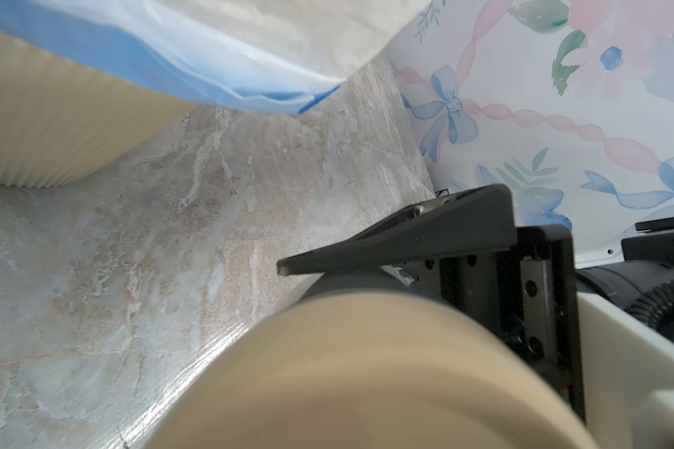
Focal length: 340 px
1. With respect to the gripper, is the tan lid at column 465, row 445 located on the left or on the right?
Right
